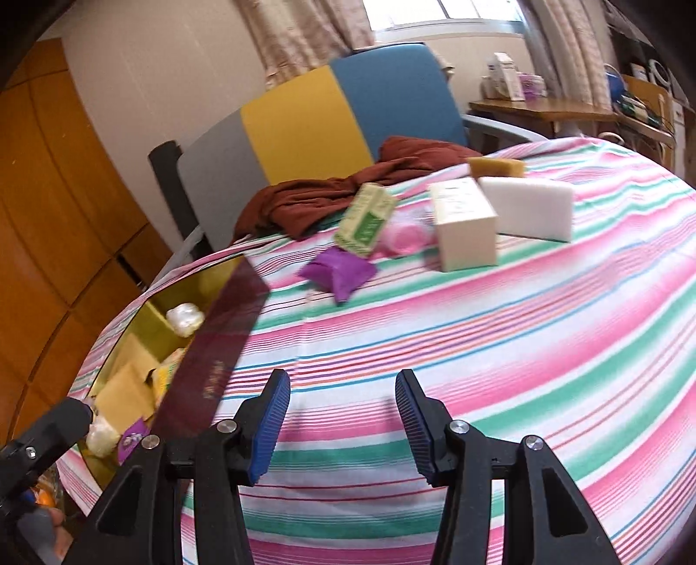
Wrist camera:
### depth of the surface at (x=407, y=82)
Roughly 0.674 m.

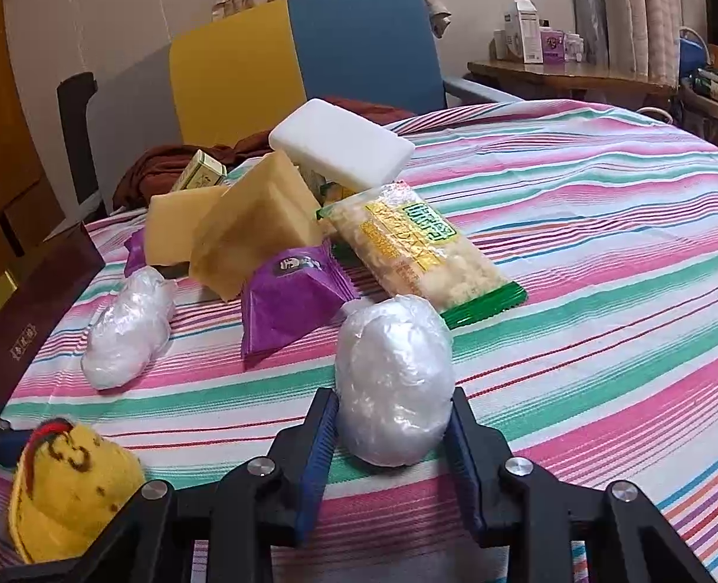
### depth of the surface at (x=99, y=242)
Roughly 0.395 m.

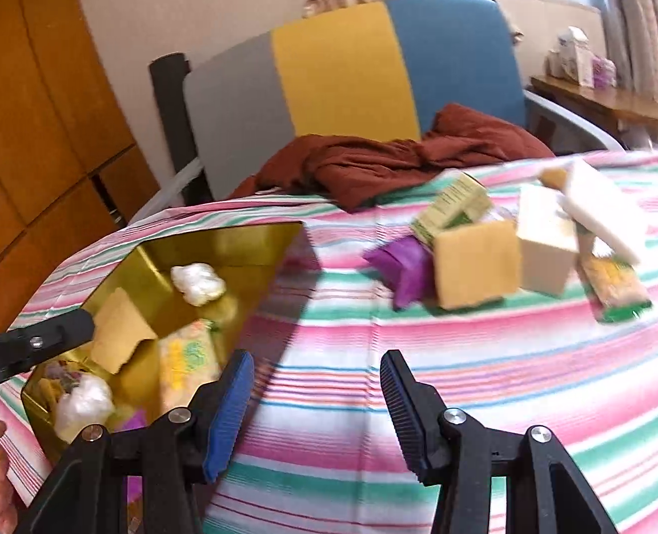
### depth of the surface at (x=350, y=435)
Roughly 0.165 m.

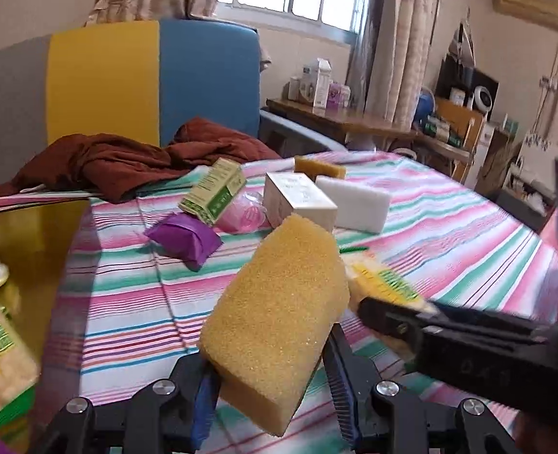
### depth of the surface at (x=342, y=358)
Roughly 0.089 m.

